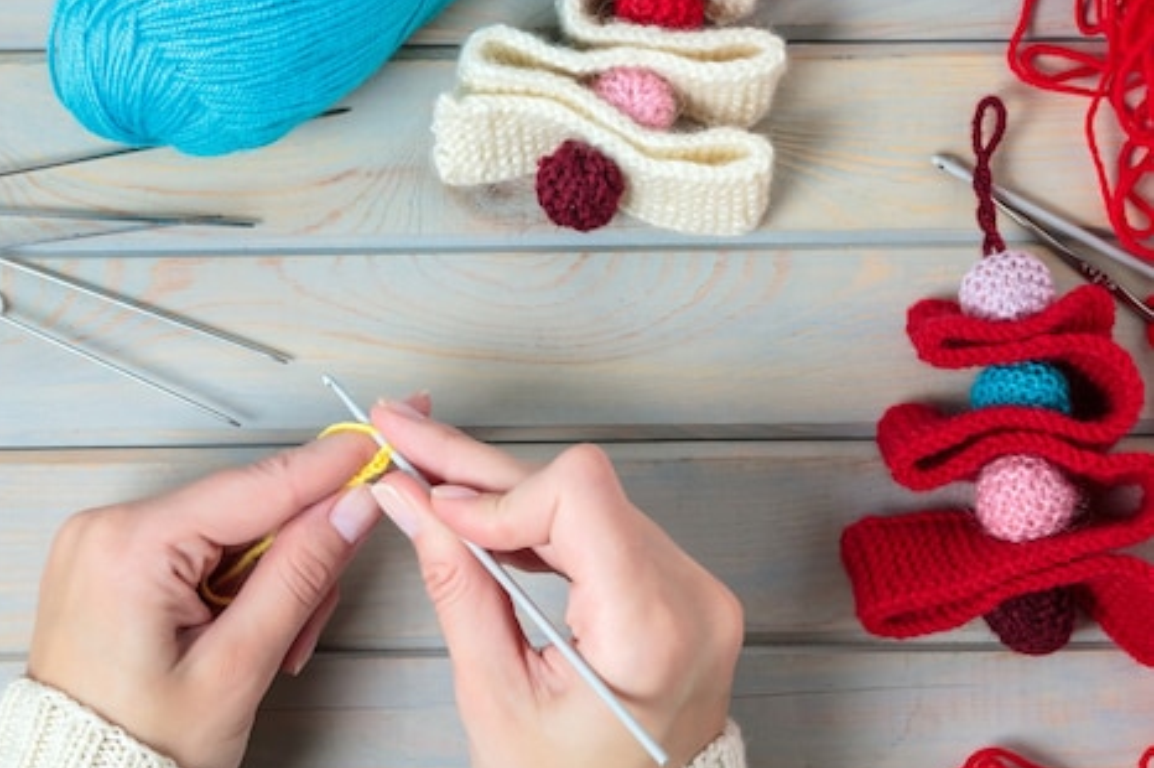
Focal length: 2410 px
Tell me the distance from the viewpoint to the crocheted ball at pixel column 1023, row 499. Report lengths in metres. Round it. about 0.71 metres
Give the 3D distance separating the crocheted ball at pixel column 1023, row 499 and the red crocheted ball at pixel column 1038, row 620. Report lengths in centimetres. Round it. about 4 centimetres
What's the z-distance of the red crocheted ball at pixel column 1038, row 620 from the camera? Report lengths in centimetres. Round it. about 72 centimetres
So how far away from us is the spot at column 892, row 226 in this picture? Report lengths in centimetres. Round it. about 75 centimetres
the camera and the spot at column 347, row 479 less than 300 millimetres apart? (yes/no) no
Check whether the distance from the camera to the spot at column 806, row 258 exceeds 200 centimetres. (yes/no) no
